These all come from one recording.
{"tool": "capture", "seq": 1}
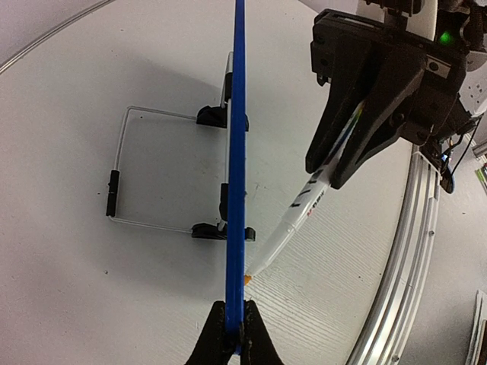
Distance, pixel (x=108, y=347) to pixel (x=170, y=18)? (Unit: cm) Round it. 54
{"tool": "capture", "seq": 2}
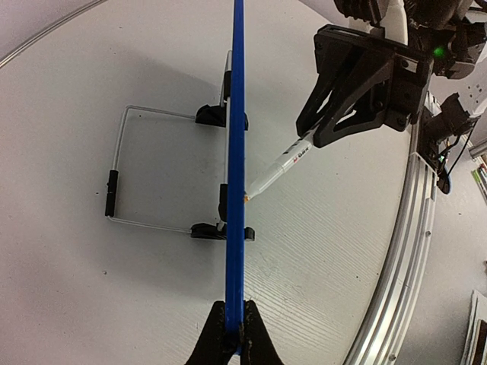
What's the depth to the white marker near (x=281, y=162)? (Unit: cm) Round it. 16
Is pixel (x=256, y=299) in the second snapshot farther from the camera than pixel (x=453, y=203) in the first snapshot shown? nope
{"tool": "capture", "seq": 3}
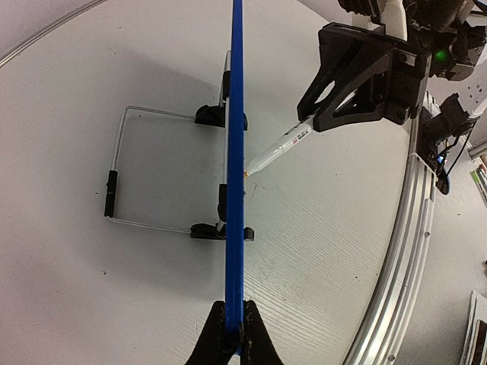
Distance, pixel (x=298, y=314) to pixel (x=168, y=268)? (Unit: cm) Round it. 17
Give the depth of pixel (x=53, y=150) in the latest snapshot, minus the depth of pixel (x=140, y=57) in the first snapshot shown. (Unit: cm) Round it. -10
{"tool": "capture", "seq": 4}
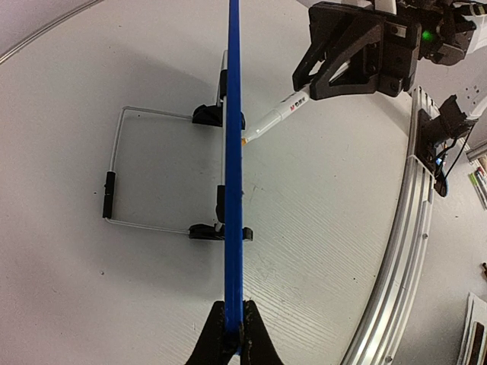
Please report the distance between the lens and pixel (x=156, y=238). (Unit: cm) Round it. 28
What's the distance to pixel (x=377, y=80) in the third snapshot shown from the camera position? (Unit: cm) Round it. 18
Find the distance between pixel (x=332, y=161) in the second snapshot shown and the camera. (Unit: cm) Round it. 40
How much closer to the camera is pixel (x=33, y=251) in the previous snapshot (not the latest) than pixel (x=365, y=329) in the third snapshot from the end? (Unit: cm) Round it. 8
